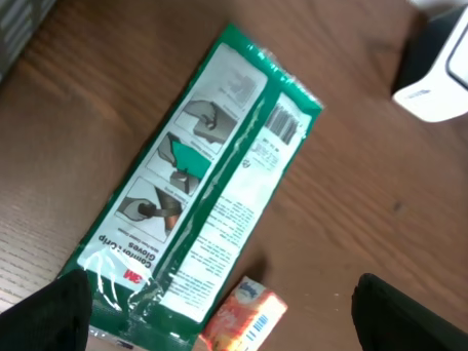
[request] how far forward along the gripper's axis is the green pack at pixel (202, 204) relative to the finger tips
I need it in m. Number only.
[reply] 0.197
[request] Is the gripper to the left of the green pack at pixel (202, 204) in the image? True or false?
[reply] False
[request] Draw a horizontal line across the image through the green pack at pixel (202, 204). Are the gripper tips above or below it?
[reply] Below
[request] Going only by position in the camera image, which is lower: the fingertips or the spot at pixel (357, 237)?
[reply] The fingertips
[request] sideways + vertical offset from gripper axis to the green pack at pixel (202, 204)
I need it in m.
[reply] 0.020 to the left / 0.092 down
